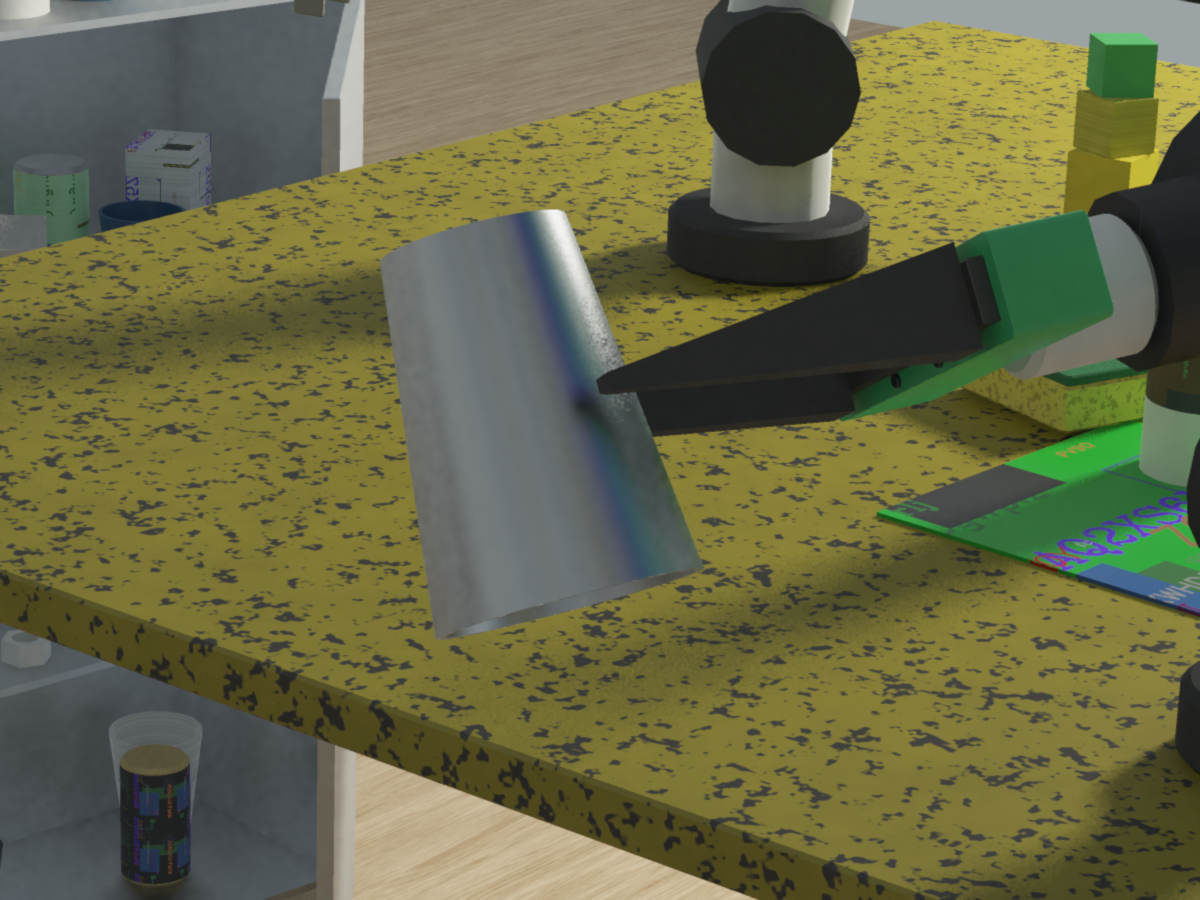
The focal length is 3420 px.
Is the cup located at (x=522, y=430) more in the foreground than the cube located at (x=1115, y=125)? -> Yes.
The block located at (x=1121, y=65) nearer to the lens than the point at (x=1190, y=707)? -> No.
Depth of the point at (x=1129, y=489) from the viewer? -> Judging by eye, the point at (x=1129, y=489) is 1.78 meters from the camera.
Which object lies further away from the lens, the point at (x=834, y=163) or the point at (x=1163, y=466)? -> Seen from the camera, of the point at (x=834, y=163) and the point at (x=1163, y=466) the further one is the point at (x=834, y=163).
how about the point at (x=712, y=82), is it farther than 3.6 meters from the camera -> No.
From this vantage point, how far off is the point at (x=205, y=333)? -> The distance from the camera to the point at (x=205, y=333) is 1.99 meters.
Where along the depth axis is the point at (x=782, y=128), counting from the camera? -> The range from the camera to the point at (x=782, y=128) is 2.10 meters.
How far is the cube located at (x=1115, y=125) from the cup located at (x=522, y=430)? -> The straight-line distance between the cube located at (x=1115, y=125) and the cup located at (x=522, y=430) is 1.25 meters.
